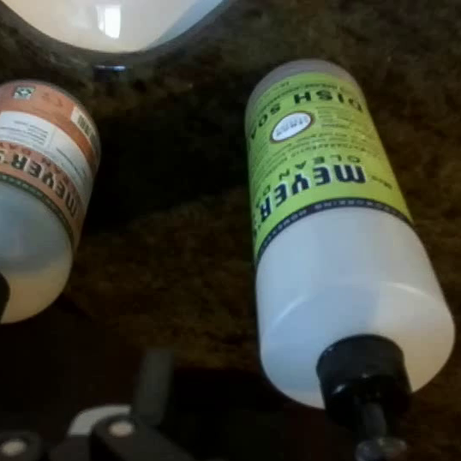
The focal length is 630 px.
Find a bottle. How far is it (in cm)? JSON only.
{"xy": [356, 318], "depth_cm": 19.2}
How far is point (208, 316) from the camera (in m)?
0.432
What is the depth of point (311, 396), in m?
0.212
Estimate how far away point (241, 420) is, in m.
0.415
